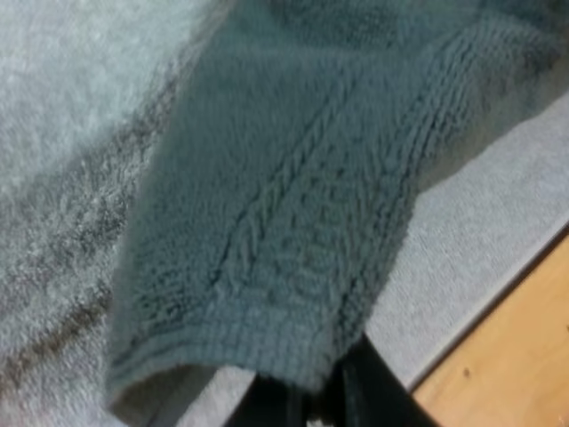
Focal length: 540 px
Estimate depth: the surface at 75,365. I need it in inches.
10.4
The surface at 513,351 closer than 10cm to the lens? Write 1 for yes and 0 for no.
0
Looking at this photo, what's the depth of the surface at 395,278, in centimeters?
31.7
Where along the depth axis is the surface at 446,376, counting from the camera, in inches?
12.6
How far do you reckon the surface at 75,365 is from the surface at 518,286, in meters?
0.258
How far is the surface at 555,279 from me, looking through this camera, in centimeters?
34.7
